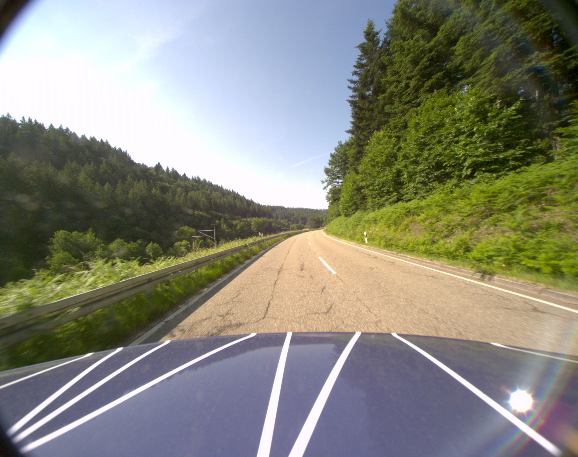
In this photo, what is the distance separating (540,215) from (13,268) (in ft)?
347

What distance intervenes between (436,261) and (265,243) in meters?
12.4

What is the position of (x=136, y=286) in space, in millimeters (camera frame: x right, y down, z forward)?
(-3078, 1120, 4062)

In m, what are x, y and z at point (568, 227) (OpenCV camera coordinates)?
(7.22, -0.08, 5.26)

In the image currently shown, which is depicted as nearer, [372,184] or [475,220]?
[475,220]

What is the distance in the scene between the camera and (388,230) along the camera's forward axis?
49.1 feet

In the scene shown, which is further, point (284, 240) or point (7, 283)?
point (7, 283)

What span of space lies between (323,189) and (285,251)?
48352mm

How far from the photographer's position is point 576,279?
13.4ft

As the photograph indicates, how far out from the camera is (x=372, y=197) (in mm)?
22203

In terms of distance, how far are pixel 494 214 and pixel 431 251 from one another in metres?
2.58

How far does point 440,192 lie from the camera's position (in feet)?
42.0

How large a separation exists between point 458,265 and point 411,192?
36.1ft

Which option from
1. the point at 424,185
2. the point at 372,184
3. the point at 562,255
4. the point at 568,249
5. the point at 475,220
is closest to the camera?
the point at 562,255

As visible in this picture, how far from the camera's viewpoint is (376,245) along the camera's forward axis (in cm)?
1426

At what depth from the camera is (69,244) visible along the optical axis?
70338 mm

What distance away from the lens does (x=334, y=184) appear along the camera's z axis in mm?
57340

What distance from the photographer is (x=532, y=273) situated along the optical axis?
4835 mm

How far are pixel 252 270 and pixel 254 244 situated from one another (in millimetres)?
5767

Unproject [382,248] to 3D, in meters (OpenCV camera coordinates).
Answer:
(5.73, 1.09, 12.54)

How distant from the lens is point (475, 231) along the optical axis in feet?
25.2

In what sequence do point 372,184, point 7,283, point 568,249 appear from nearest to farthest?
point 568,249 < point 372,184 < point 7,283

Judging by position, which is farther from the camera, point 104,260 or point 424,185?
point 104,260
